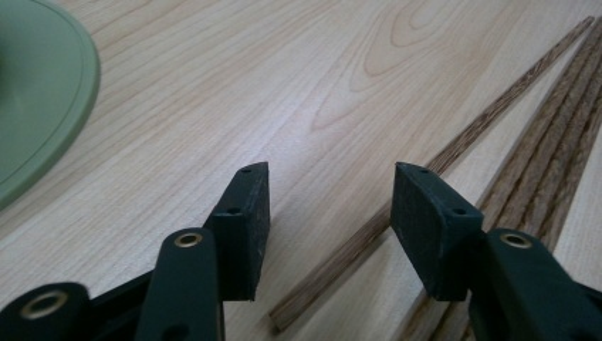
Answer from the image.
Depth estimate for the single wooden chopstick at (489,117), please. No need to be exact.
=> ~6 inches
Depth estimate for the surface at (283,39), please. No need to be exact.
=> ~7 inches
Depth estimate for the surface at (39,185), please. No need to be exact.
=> ~4 inches
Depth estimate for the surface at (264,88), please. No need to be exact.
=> ~6 inches
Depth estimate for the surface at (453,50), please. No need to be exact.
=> ~7 inches
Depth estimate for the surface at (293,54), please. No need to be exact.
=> ~6 inches
